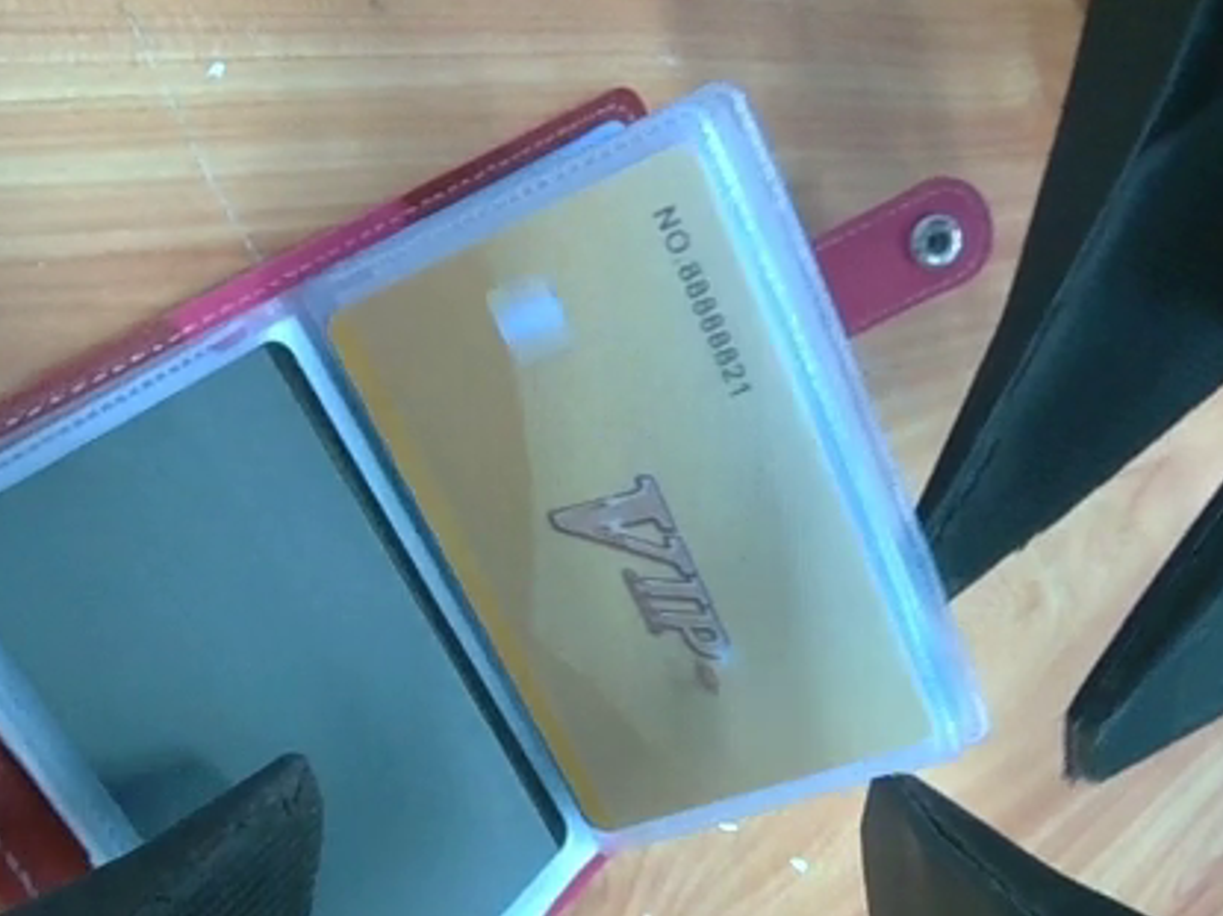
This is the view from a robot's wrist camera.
the gold card at (567,363) observed depth: 6.3 inches
approx. length of the gold card at (567,363): 3.2 inches
the grey card at (193,596) camera depth: 6.0 inches
